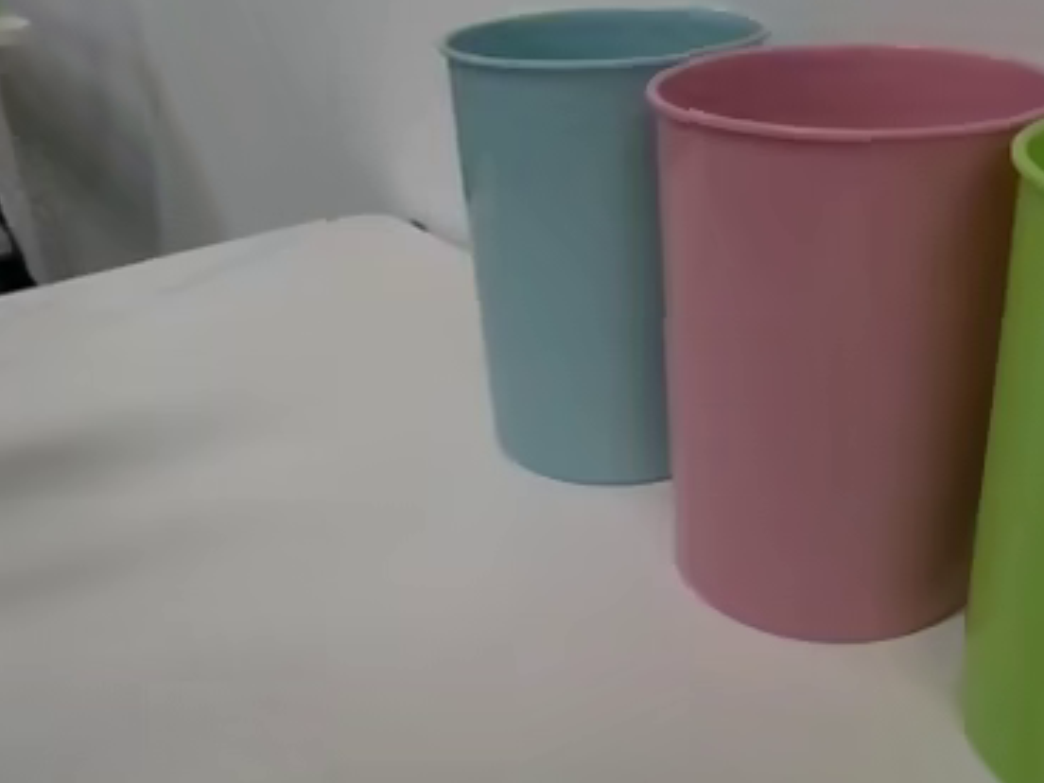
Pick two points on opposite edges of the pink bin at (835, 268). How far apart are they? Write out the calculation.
Physical size ≈ 26.8 cm
Edge pixels: (855, 46), (855, 639)
Size in pixels = 639 - 46 = 593 px
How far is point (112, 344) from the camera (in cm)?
81.0
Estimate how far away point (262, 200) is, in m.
1.33
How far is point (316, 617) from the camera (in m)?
0.52
